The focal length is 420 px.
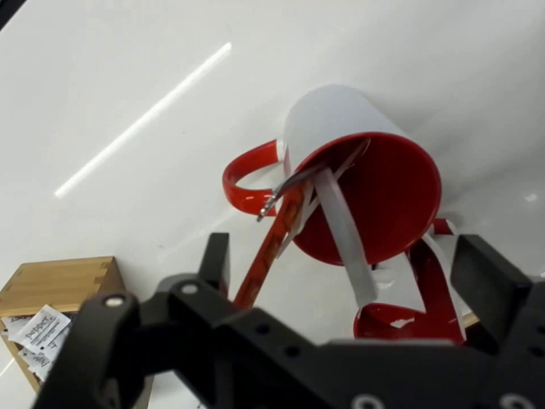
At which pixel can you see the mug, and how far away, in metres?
[389,193], 0.277 metres

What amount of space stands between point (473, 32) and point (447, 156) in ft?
0.316

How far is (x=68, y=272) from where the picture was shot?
371mm

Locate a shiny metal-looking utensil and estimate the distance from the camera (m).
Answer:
[291,180], 0.208 m

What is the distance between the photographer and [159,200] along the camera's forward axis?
357 mm

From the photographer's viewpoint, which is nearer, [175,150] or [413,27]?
[413,27]

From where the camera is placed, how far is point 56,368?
0.277 feet

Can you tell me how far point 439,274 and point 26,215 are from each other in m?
0.351

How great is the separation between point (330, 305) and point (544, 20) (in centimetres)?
30.0

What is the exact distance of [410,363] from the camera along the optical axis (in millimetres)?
90

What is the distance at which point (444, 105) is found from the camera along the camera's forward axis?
0.324 metres

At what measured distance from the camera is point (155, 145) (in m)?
0.330

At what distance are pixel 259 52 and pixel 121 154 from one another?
136 mm

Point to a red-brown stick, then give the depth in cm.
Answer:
(270,249), 18.3 cm

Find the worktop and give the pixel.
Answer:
[151,73]

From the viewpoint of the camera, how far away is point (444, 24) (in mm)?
293

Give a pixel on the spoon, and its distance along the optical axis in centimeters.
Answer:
(347, 238), 20.8 centimeters

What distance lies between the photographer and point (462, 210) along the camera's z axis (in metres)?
0.378

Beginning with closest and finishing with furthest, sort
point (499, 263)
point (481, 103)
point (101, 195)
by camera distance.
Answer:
point (499, 263) < point (481, 103) < point (101, 195)

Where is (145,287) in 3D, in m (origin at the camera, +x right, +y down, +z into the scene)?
(-0.126, 0.082, 0.410)

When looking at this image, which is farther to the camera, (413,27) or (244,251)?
(244,251)

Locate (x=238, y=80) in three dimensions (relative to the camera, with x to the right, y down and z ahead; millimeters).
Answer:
(-26, -91, 306)
